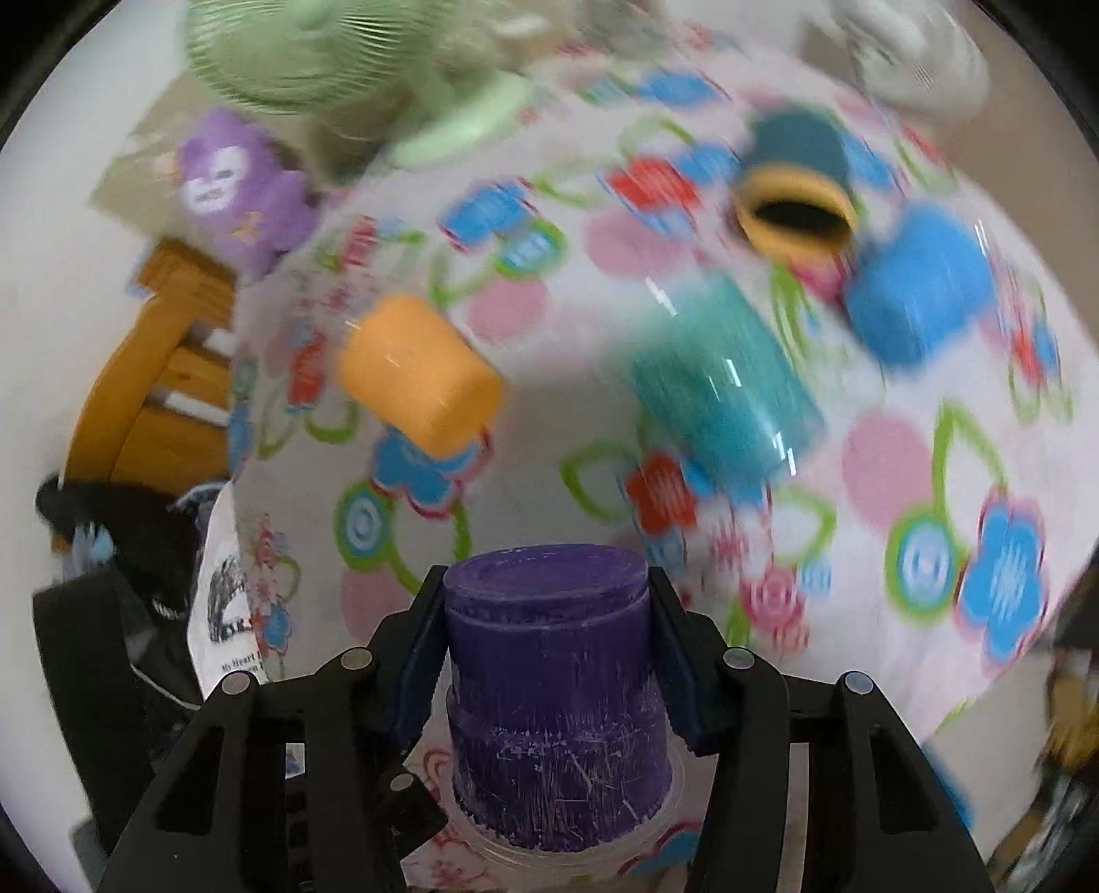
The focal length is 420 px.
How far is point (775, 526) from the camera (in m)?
0.171
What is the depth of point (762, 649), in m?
0.160
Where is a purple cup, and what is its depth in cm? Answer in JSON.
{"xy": [555, 708], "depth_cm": 8.1}
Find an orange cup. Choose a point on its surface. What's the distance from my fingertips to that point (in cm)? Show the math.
Where the fingertips would meet: pixel (550, 586), depth ≈ 12.9 cm
Orange cup: pixel (406, 364), depth ≈ 18.9 cm
Forward = object depth − fingertip depth = 18.9 − 12.9 = 6.0 cm
Right of the fingertips ≈ -6.7 cm
Down from the fingertips ≈ -8.6 cm
Distance = √(forward² + right² + down²) = √(6.0² + (-6.7)² + (-8.6)²) = 12.4 cm
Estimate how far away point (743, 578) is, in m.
0.171
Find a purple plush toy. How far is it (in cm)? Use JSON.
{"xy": [261, 206], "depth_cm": 31.1}
